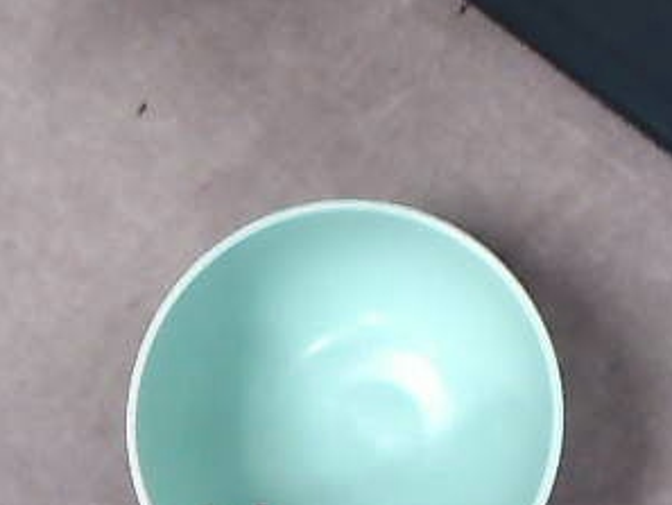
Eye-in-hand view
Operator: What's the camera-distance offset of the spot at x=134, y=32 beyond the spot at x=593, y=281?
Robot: Roughly 0.066m.
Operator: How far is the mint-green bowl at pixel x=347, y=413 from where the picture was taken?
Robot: Roughly 0.333m.
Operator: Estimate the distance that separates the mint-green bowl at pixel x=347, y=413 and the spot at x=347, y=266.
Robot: Roughly 0.049m.
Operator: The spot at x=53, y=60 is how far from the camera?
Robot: Roughly 0.400m.
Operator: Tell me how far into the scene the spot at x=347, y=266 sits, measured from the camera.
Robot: Roughly 0.324m.
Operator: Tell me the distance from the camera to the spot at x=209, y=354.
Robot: Roughly 0.326m.
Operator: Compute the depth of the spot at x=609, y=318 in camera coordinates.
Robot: Roughly 0.326m.
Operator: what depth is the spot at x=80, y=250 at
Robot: Roughly 0.371m.
